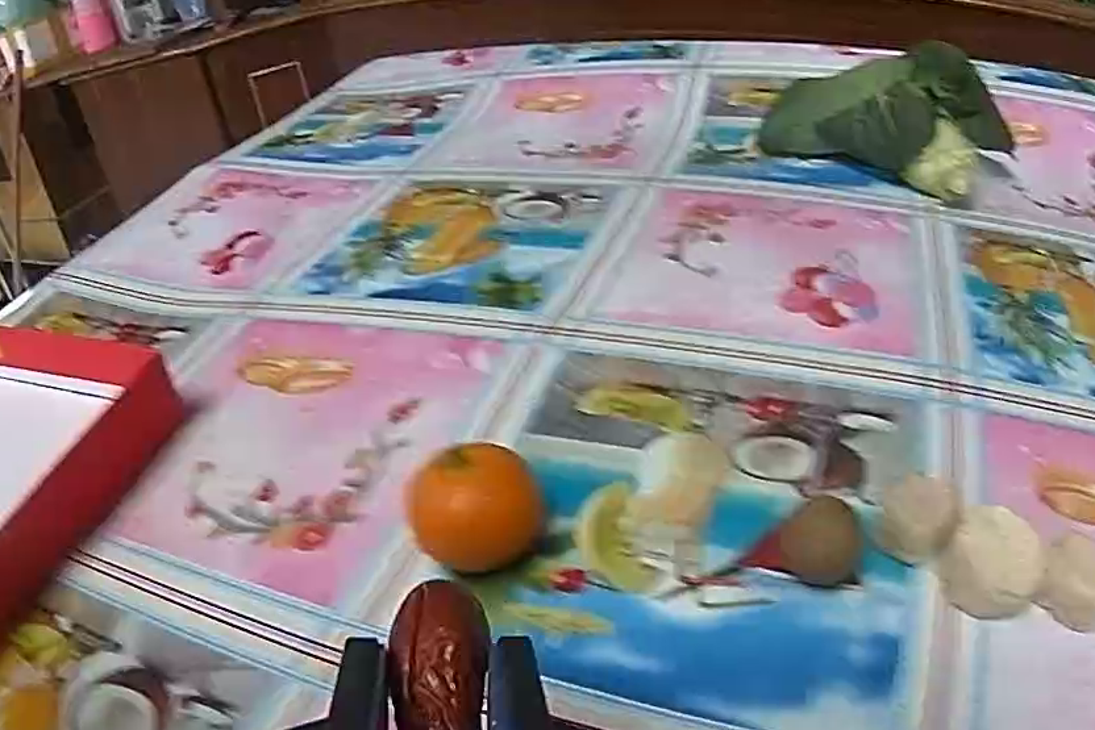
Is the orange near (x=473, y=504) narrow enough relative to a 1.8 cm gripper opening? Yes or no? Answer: no
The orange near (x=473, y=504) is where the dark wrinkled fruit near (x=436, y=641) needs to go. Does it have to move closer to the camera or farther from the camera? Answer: farther
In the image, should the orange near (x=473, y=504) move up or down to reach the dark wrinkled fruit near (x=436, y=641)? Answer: down
